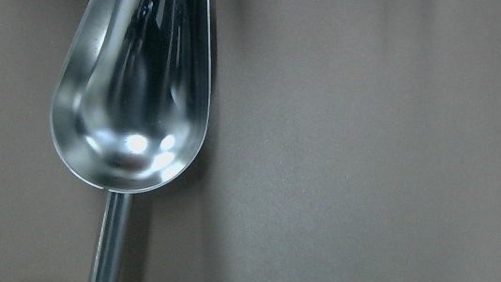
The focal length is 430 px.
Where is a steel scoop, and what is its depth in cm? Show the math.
Position in the image: (129, 111)
Edge pixels: (51, 116), (191, 161)
Span in pixels = √((191 - 51)² + (161 - 116)²) = 147 px
Physical span ≈ 9.1 cm
Depth = focal length · physical span / span in pixels = 430 · 9.1 / 147 = 26.6 cm
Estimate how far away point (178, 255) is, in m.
0.334
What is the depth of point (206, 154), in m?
0.321
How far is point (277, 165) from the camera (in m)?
0.325
